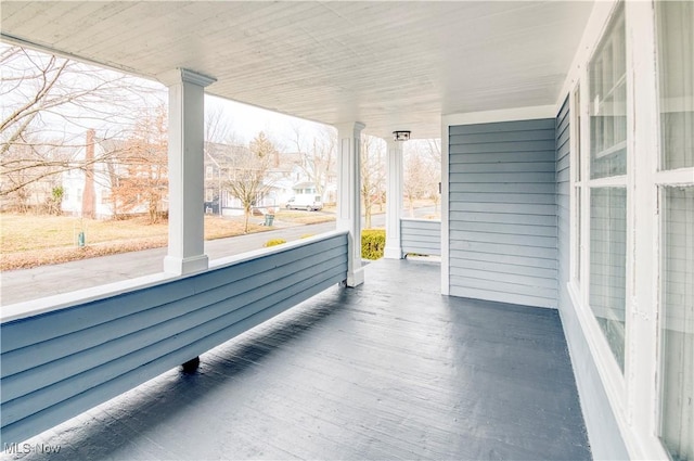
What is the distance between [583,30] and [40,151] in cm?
550

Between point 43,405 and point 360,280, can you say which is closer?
point 43,405

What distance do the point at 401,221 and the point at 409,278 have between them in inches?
75.4

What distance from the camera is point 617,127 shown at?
5.19 ft

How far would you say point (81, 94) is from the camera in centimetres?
443

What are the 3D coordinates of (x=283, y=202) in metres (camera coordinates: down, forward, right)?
(-0.65, 8.05, -1.46)

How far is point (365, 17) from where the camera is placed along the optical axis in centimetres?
202

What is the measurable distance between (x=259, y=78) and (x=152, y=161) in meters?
3.23

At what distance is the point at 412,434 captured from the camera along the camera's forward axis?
219cm

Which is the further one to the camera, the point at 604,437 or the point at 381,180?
the point at 381,180

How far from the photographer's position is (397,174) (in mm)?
7672

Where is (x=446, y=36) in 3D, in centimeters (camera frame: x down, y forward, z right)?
(-126, 227, 64)

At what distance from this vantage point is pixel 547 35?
2.27 metres

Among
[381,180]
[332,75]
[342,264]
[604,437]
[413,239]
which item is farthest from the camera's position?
[381,180]

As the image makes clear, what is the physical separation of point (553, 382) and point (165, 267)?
10.7 feet

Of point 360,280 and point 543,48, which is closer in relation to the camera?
point 543,48

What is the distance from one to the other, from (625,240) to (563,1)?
1323 millimetres

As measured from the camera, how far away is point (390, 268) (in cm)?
687

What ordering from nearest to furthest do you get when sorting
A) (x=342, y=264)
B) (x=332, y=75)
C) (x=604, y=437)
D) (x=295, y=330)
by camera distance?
1. (x=604, y=437)
2. (x=332, y=75)
3. (x=295, y=330)
4. (x=342, y=264)

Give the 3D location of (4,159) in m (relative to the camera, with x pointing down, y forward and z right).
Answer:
(-0.77, 3.84, -3.75)

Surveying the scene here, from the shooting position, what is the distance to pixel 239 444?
2.10m

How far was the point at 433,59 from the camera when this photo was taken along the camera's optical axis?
2.68 m

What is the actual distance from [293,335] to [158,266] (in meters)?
1.77
